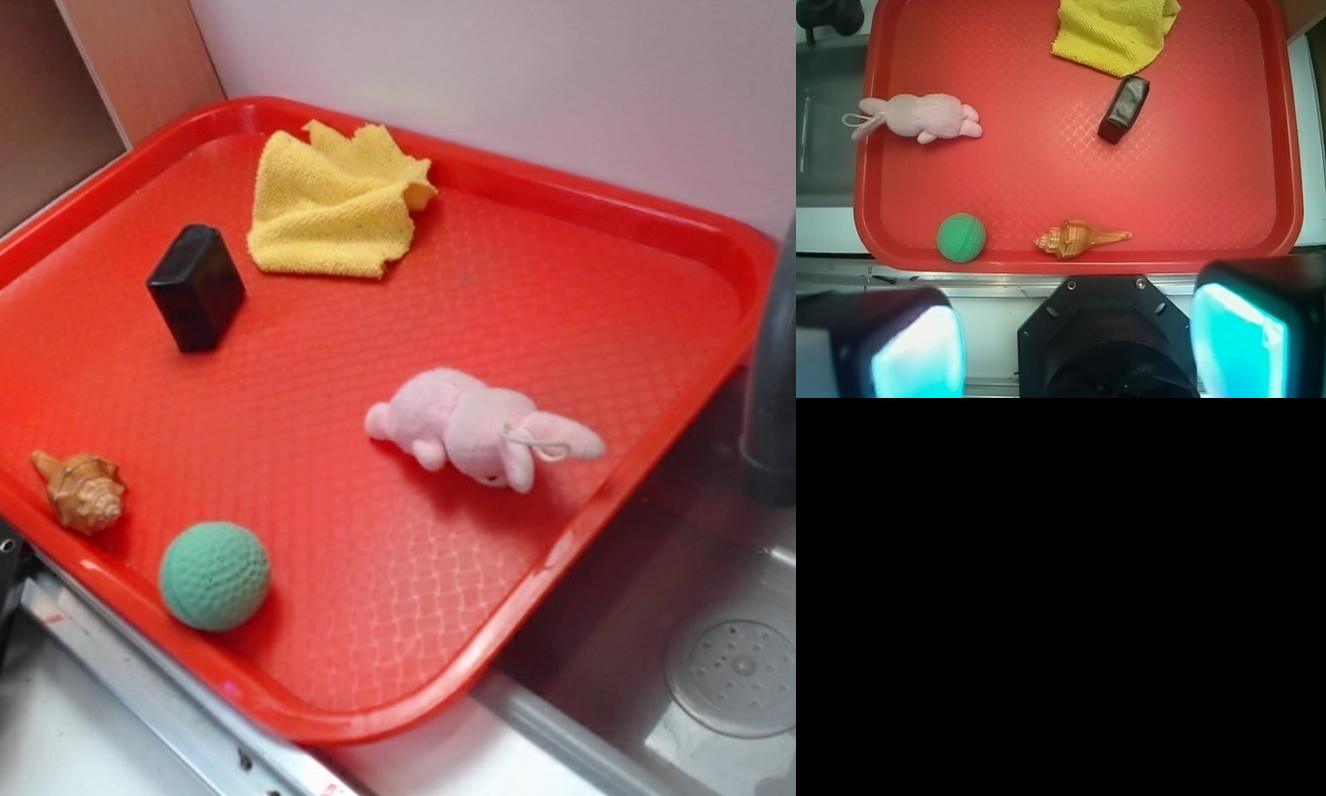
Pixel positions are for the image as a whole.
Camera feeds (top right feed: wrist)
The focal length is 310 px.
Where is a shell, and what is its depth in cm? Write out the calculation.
Location: (1077, 238)
Edges: (1077, 221), (1087, 250)
Size in pixels = sqrt((1087 - 1077)^2 + (250 - 221)^2) = 31 px
True size: about 2.6 cm
Distance = focal length * true size / size in pixels = 310 * 2.6 / 31 = 26.0 cm
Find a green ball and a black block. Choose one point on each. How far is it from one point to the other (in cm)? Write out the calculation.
Green ball: pixel (962, 236), depth: about 24.9 cm
Black block: pixel (1125, 109), depth: about 25.6 cm
Gap across the image: about 16.9 cm
Depth gap = 25.6 - 24.9 = 0.7 cm
Straight-line distance = sqrt(gap across the image^2 + depth gap^2) = sqrt(16.9^2 + 0.7^2) = 16.9 cm
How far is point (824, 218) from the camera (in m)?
0.287
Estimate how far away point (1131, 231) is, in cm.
28.1
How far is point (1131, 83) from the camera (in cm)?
25.7
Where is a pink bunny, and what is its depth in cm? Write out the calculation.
Location: (922, 115)
Edges: (874, 118), (979, 118)
Size in pixels = 979 - 874 = 105 px
True size: about 8.5 cm
Distance = focal length * true size / size in pixels = 310 * 8.5 / 105 = 25.1 cm
